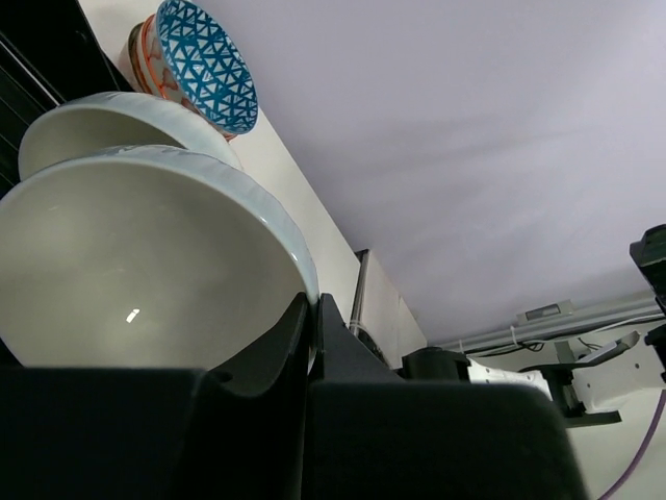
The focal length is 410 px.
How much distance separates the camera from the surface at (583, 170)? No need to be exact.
62cm

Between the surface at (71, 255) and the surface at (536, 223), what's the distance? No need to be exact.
70cm

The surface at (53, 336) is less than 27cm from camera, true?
yes

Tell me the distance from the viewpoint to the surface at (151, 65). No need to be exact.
31cm

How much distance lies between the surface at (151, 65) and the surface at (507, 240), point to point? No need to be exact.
62cm

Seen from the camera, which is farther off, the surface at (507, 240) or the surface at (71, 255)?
the surface at (507, 240)

